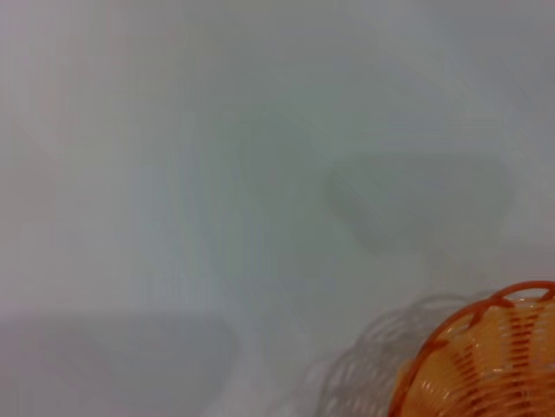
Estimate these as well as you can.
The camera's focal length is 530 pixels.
When point x=380, y=402 and point x=323, y=219 are compared by distance to the camera, the closer is point x=380, y=402.
Measured point to point, point x=380, y=402 and point x=512, y=247 are 112 millimeters apart.
From the lens, point x=259, y=71 is about 294 millimeters away.
Point x=338, y=103 has a depth from the camera of 295 millimeters.
